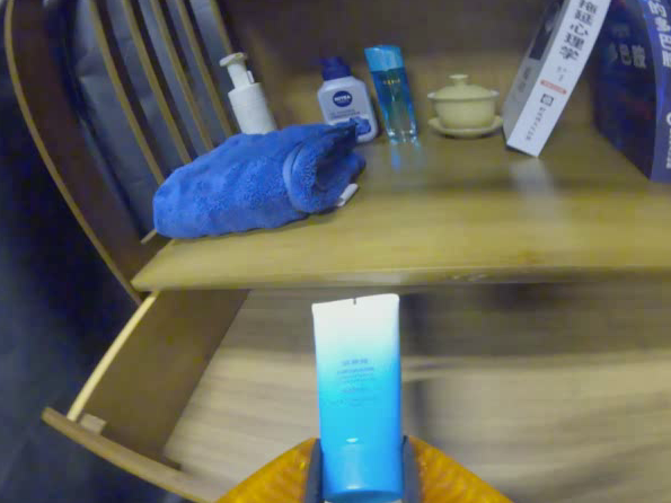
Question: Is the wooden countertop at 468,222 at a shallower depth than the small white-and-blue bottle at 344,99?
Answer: Yes

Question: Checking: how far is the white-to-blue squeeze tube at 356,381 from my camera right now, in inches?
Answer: About 5.3in

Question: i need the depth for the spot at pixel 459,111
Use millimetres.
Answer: About 361mm

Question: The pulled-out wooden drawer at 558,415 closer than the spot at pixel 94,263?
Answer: Yes

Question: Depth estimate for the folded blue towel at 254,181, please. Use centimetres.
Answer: About 26.6cm

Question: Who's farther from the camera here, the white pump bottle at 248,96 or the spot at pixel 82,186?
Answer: The white pump bottle at 248,96

